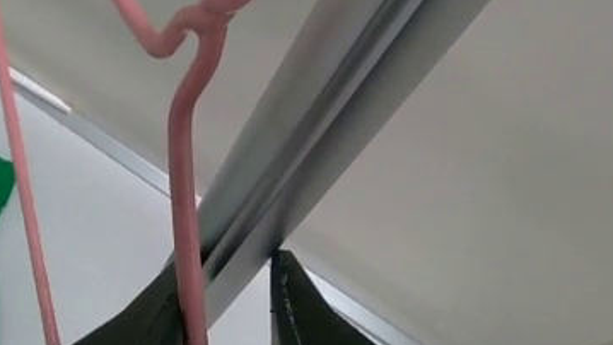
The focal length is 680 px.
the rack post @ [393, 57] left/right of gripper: right
